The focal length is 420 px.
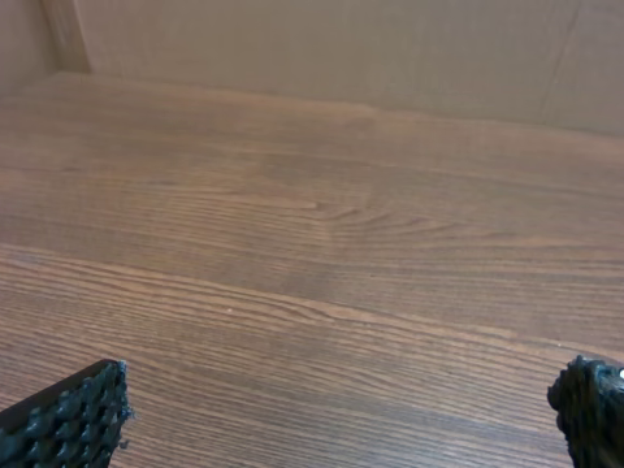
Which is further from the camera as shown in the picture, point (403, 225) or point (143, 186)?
point (143, 186)

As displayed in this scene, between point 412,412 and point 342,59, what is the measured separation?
0.475m

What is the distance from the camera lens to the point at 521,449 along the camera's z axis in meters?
0.231

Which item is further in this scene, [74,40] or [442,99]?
[74,40]

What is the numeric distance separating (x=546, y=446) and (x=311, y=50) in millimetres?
525

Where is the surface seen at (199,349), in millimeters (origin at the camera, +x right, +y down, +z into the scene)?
(-74, 76, 283)

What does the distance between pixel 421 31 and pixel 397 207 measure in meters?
0.267

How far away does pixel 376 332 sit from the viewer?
0.294m

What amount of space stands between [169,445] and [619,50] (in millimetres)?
620

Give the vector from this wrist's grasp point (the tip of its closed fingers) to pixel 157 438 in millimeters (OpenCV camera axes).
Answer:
(-89, 80, 143)

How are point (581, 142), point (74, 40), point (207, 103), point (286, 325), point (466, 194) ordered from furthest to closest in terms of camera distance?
1. point (74, 40)
2. point (207, 103)
3. point (581, 142)
4. point (466, 194)
5. point (286, 325)

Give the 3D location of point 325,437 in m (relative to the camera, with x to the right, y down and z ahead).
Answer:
(0.008, 0.115, 0.237)

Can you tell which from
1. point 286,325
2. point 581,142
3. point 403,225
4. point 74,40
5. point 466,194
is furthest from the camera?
point 74,40

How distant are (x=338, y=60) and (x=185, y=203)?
12.19 inches

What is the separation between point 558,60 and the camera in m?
0.512

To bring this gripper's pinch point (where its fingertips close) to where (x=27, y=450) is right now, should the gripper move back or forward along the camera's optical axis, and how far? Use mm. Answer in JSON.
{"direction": "back", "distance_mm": 33}

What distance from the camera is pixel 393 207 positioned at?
1.344ft

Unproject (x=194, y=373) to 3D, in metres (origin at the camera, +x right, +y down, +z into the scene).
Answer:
(-0.074, 0.088, 0.269)

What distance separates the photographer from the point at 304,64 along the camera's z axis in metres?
0.589

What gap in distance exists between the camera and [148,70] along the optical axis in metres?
0.653

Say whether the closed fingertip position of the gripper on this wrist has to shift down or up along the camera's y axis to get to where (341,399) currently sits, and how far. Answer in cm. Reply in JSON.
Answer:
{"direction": "down", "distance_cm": 6.7}

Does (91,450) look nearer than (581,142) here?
Yes

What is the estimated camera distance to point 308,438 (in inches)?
9.35

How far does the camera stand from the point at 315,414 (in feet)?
0.815

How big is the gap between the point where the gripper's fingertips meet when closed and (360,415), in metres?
0.171

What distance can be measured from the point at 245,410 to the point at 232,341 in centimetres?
5.1

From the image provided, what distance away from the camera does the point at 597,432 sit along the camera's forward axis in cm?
7.7
